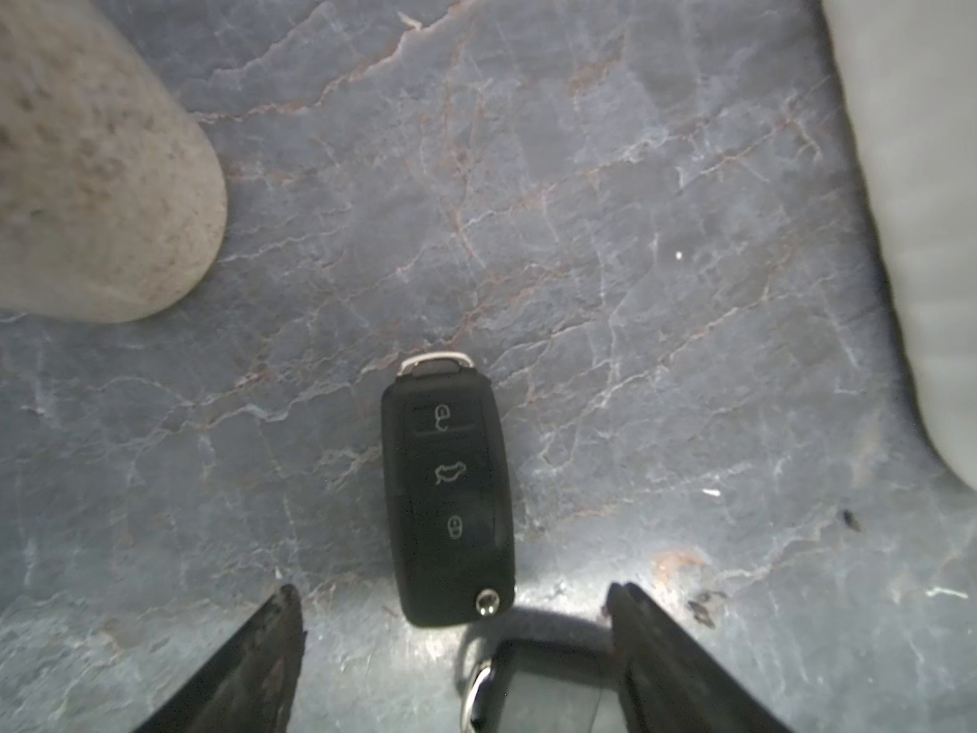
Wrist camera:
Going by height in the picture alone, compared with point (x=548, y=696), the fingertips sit higher.
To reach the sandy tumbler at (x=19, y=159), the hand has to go left.
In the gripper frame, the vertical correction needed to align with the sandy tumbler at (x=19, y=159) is 3 in up.
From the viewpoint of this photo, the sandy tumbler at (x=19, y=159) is 2 in away.
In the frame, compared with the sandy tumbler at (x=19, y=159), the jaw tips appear lower.
